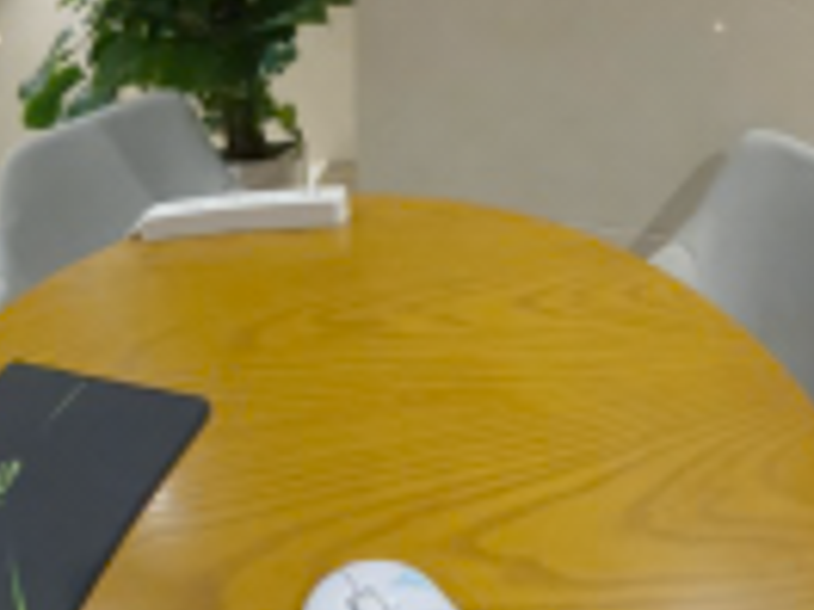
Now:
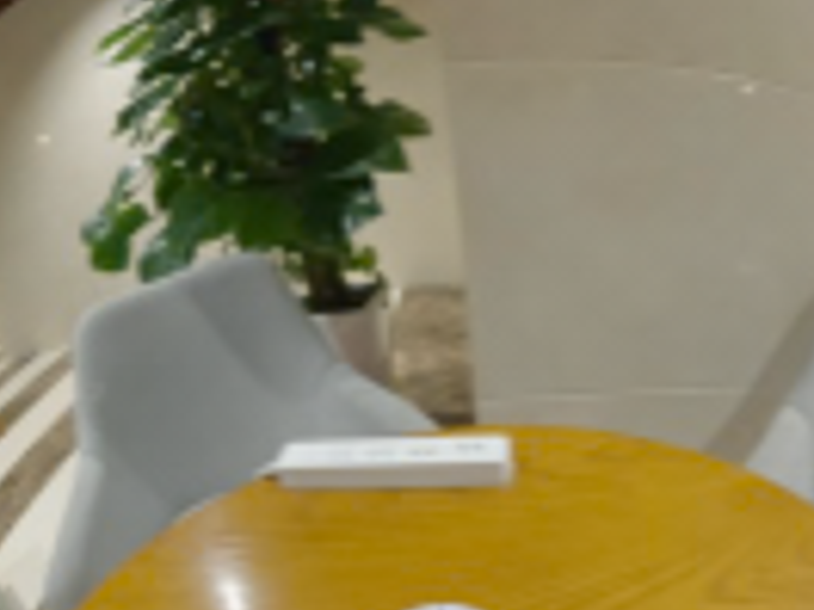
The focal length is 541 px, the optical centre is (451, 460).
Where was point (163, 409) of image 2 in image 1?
[67, 232]
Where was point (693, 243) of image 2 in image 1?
[588, 85]
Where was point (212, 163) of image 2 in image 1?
[147, 25]
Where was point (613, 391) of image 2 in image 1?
hidden
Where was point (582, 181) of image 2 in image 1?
[479, 20]
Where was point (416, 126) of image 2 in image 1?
out of view
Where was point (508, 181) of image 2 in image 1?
[406, 16]
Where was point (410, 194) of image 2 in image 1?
[345, 70]
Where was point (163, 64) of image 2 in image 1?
out of view
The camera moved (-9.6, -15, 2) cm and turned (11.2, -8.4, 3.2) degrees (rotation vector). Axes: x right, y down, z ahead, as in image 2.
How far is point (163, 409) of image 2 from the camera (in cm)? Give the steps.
In image 1: (67, 232)
Lens distortion: too large to triangulate
Depth ≈ 99.0 cm
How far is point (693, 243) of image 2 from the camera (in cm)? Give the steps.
In image 1: (588, 85)
Lens distortion: too large to triangulate
Depth ≈ 83.4 cm
